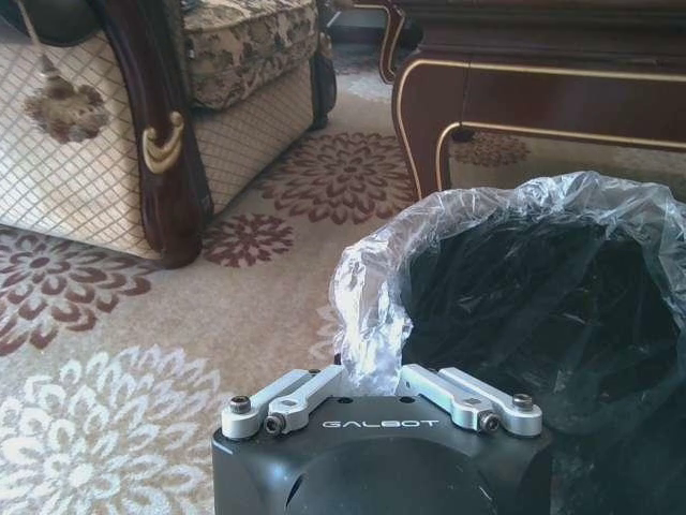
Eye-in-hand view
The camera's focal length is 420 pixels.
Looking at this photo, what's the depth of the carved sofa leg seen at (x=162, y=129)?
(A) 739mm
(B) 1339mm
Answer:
(A) 739mm
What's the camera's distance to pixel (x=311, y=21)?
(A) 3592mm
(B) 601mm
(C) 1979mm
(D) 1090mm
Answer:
(D) 1090mm
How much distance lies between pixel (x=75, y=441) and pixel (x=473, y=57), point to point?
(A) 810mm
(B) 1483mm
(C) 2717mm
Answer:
(A) 810mm
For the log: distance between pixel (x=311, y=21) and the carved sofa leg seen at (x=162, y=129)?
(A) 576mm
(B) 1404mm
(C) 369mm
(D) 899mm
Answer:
(A) 576mm
